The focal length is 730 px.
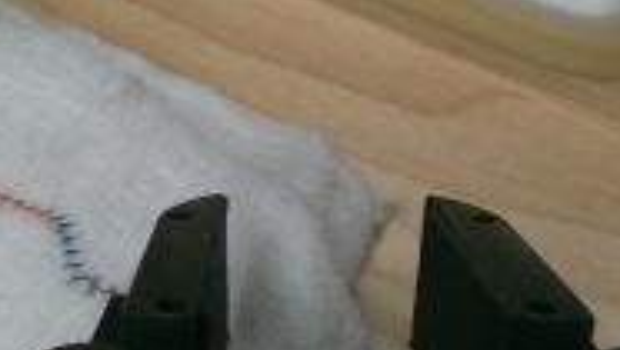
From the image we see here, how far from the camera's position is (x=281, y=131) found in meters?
0.129

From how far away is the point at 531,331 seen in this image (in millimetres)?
70

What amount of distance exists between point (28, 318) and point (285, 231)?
40mm

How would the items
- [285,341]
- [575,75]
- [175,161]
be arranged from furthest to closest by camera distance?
[575,75] → [175,161] → [285,341]

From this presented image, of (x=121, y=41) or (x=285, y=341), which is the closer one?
(x=285, y=341)

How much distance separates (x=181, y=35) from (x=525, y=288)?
10.4 cm

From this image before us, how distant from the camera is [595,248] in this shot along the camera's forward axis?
123 millimetres

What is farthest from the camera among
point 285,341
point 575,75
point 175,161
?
point 575,75

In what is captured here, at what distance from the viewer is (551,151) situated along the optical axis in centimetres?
13.5

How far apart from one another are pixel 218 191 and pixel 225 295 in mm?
25

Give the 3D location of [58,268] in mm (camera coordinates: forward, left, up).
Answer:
(109, 39, -14)

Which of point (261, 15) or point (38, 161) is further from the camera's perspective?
point (261, 15)

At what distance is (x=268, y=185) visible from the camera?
113 millimetres

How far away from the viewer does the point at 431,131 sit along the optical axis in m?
0.138

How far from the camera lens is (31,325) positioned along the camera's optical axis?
0.103m

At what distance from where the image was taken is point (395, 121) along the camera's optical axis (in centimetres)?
14.0

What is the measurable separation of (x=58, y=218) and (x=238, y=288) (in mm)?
35

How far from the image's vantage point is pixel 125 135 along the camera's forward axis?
0.123 metres

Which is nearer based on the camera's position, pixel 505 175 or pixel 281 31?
pixel 505 175

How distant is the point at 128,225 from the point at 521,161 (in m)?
0.071

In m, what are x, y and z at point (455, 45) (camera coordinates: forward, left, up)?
(0.150, -0.029, 0.026)

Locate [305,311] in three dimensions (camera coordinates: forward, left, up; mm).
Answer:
(99, 1, -19)

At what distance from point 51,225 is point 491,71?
0.288 feet
